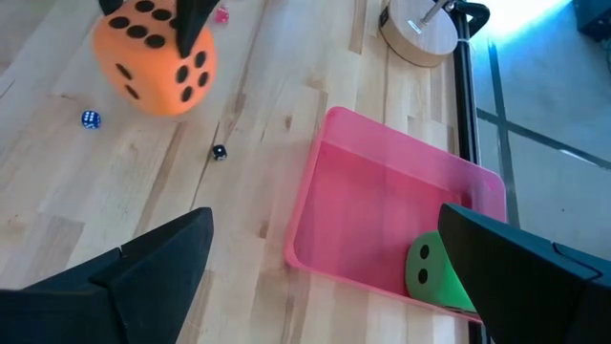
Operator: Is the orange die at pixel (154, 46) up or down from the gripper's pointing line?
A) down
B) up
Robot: B
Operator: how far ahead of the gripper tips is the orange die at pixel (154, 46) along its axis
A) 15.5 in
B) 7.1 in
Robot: B
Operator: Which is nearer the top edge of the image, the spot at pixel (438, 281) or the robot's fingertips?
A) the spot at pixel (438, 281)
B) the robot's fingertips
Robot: B
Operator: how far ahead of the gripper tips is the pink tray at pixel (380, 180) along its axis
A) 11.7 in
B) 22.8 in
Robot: A
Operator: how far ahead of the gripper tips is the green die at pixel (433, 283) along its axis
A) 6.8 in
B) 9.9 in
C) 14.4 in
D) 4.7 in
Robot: A
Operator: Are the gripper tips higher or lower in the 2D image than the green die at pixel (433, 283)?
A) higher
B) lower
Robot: A
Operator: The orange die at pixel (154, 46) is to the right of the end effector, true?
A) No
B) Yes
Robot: A
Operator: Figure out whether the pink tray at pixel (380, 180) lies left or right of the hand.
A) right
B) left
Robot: A
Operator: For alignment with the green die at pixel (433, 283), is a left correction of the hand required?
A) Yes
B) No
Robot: B
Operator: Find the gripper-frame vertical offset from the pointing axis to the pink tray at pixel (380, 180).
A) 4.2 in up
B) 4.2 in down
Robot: B
